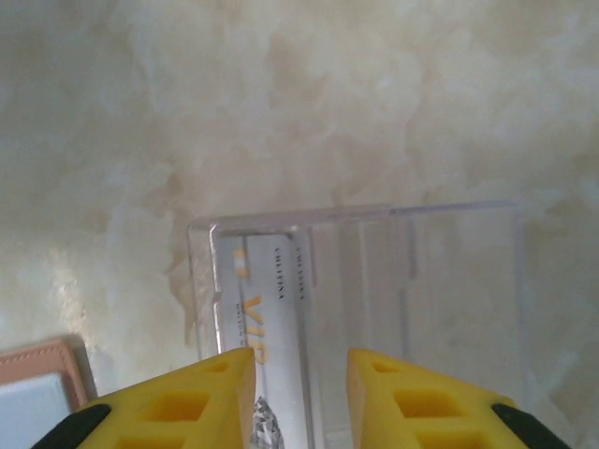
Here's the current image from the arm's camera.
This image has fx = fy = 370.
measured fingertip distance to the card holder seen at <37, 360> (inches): 5.5
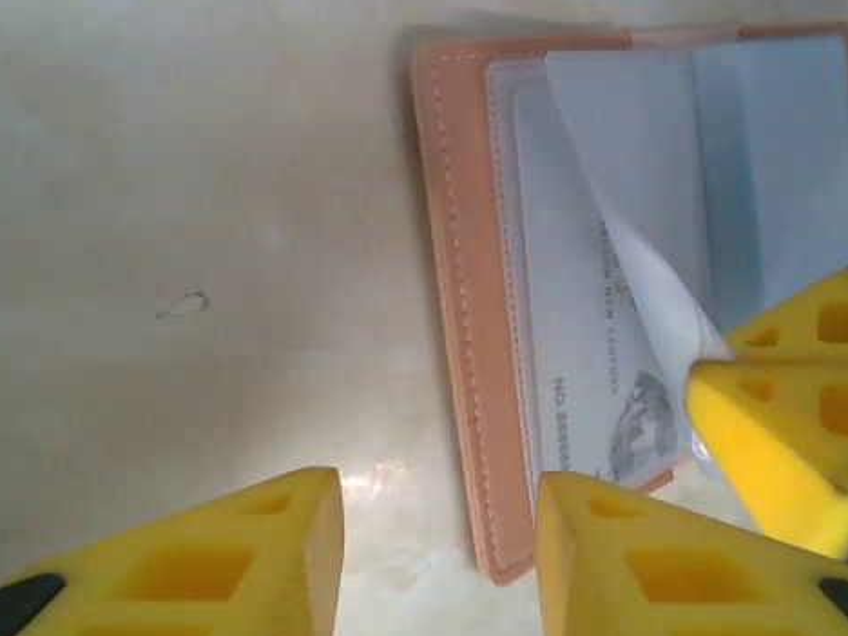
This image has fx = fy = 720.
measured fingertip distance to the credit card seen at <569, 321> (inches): 2.5
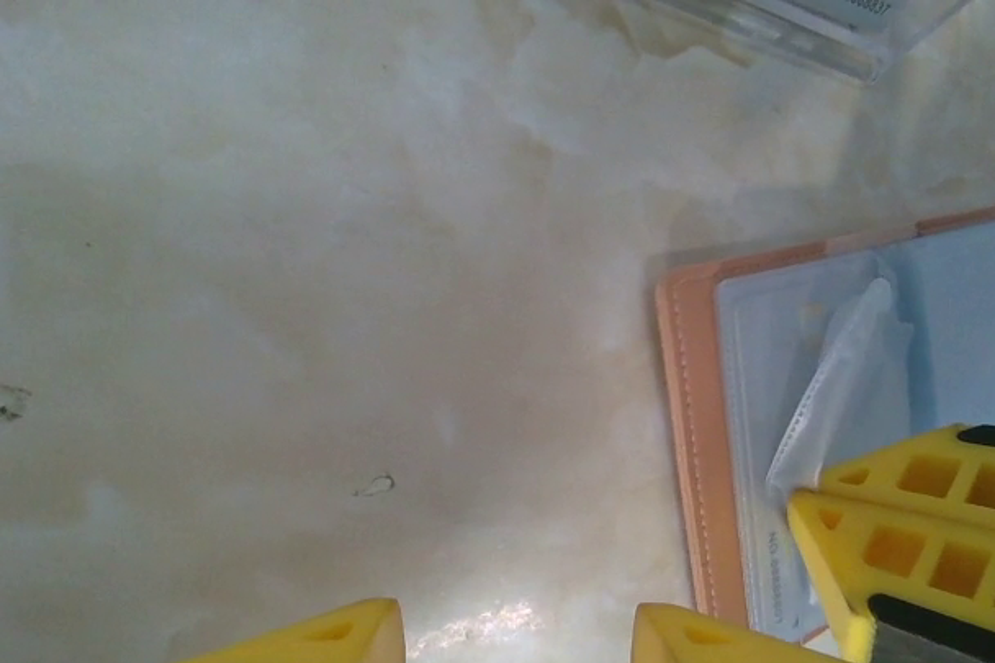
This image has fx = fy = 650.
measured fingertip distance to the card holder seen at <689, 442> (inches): 3.0
